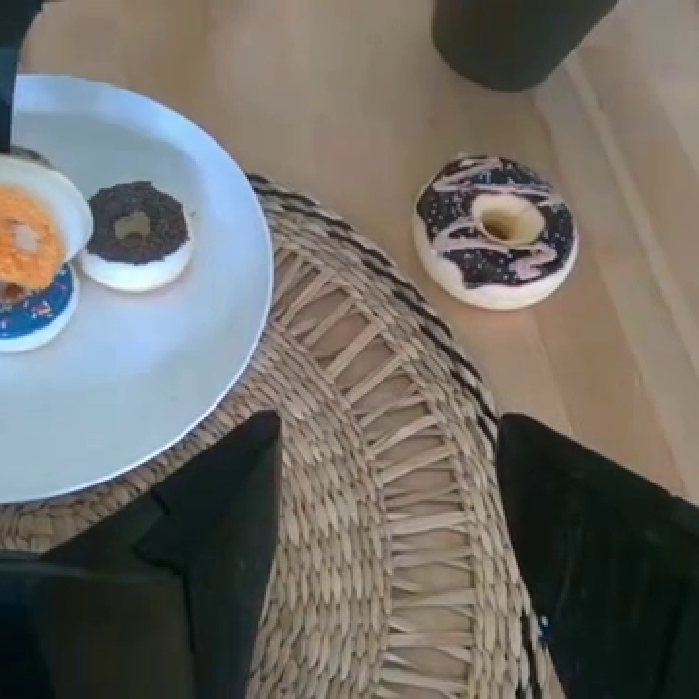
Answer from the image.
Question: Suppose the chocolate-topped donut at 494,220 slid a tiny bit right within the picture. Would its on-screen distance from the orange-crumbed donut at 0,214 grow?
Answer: yes

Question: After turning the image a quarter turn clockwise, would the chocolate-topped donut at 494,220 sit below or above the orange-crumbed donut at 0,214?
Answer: below

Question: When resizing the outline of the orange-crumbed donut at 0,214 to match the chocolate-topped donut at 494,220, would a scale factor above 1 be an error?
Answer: no

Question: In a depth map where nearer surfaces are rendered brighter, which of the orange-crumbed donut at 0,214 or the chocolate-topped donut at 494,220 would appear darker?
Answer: the chocolate-topped donut

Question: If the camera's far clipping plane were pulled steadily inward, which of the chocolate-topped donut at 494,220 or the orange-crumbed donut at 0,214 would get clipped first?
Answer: the chocolate-topped donut

